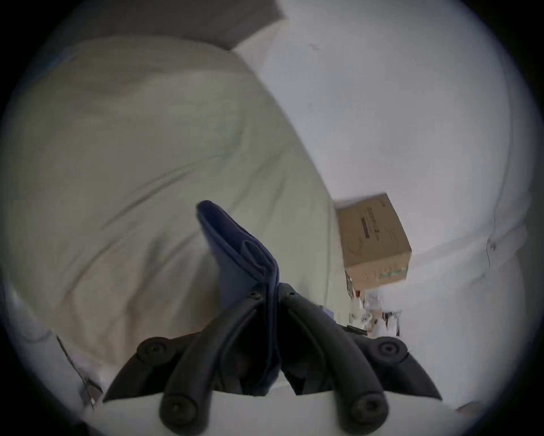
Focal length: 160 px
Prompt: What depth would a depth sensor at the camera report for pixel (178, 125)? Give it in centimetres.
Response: 21.9

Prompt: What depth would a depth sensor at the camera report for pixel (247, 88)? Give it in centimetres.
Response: 54.0

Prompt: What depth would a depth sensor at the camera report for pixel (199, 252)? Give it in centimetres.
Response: 20.5

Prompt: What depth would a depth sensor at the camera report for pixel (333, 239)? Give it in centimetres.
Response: 93.2

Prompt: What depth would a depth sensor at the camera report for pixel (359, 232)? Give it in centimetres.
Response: 112.2

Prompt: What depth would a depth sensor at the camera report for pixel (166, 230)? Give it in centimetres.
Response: 17.3

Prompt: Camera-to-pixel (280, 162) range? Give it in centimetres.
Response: 55.4

